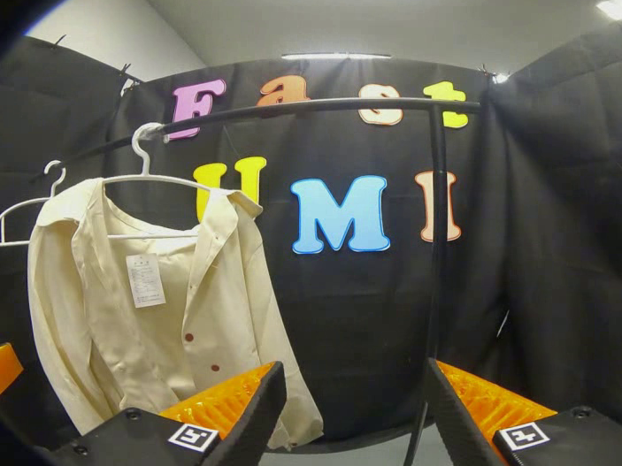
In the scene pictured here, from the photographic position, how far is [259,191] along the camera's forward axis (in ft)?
3.548

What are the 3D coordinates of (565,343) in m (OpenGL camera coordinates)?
(0.779, -0.391, -0.548)

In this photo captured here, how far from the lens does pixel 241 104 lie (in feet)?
3.575

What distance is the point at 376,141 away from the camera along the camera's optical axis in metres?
1.071

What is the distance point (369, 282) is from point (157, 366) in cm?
85.3

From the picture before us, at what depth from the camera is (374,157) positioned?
1.069 m

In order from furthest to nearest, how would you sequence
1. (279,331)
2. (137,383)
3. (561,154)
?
(561,154), (279,331), (137,383)

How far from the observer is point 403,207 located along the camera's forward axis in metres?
1.060

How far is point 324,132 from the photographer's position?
42.42 inches

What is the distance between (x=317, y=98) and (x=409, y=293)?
0.996 meters

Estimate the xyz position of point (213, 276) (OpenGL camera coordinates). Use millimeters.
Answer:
(-147, -71, -403)

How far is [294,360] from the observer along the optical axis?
0.481 m

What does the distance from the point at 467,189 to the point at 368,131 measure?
1.635 feet

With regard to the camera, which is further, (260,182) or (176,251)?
(260,182)

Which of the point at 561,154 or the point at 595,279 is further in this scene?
the point at 561,154

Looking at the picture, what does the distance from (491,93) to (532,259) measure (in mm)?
948

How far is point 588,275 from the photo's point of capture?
51.7cm

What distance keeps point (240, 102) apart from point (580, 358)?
65.23 inches

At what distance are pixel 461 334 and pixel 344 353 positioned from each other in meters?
0.514

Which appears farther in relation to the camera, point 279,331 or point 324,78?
point 324,78

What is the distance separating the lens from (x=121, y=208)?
106.0 cm

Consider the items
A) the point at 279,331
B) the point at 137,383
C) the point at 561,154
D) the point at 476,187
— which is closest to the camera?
the point at 137,383

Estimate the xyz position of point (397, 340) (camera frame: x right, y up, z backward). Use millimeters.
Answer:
(349, -510, -1058)
